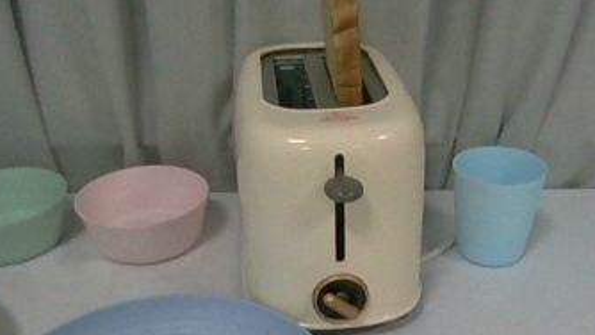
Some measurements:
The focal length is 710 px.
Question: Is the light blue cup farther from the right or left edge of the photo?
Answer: Left

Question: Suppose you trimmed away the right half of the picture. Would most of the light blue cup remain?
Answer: No

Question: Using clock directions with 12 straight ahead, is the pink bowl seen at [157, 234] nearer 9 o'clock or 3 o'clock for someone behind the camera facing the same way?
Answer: 9 o'clock

